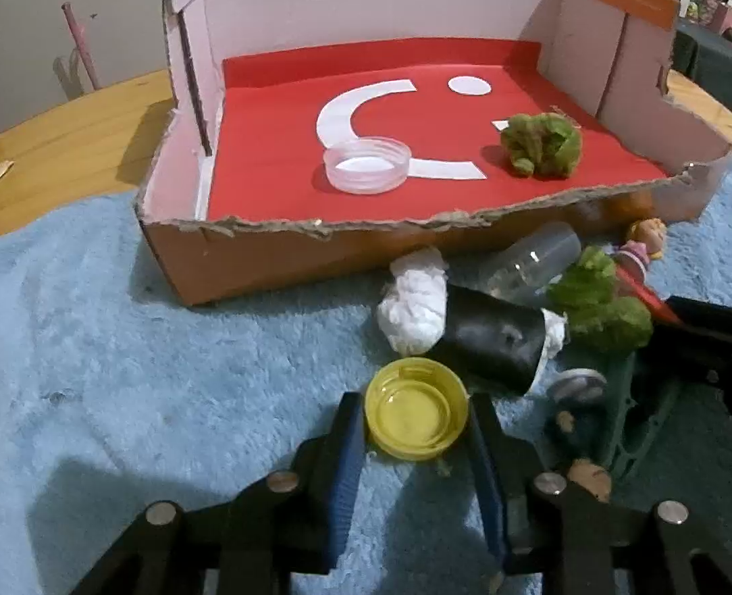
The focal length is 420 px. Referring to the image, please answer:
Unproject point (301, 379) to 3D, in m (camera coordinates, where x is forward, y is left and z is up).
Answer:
(0.137, 0.022, -0.027)

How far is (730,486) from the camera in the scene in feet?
0.319

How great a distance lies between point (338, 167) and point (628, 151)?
0.187 metres

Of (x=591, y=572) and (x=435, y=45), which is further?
(x=435, y=45)

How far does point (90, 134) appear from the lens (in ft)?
0.906

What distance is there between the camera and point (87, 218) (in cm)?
19.3

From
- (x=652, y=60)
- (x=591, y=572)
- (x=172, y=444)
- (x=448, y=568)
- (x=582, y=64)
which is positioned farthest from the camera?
(x=582, y=64)

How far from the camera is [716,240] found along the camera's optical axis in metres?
0.177

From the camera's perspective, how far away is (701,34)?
0.569m

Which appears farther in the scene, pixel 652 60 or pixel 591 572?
pixel 652 60

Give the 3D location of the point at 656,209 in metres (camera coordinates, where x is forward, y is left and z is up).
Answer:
(0.154, -0.133, 0.042)

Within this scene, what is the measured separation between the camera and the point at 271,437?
4.90 inches

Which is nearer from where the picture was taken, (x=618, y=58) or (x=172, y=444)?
(x=172, y=444)

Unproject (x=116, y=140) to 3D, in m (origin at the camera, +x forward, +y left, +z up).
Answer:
(0.261, 0.196, 0.119)

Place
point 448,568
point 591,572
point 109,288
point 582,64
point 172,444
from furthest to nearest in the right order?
point 582,64, point 109,288, point 172,444, point 448,568, point 591,572

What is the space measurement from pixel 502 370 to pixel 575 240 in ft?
0.182

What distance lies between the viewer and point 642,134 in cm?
21.4

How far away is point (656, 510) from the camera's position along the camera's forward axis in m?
0.058

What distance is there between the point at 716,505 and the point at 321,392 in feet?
0.498

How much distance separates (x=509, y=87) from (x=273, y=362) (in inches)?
10.56

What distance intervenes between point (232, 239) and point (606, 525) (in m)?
0.122

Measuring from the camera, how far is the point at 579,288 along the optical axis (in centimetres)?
12.5

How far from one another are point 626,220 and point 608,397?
92 millimetres
